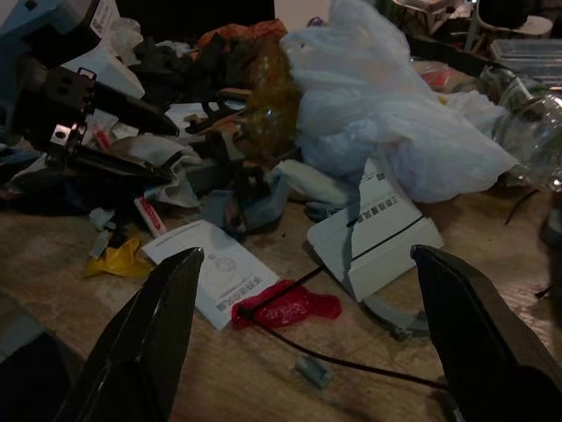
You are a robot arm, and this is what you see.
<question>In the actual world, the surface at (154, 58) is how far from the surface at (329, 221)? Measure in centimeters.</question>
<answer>35.4</answer>
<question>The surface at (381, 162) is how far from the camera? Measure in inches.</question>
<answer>9.8</answer>
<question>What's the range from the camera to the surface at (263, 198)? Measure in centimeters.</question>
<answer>27.4</answer>
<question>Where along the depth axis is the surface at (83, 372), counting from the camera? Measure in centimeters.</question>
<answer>6.8</answer>
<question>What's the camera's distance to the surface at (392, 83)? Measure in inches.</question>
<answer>9.7</answer>
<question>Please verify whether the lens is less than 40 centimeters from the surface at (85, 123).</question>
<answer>yes</answer>
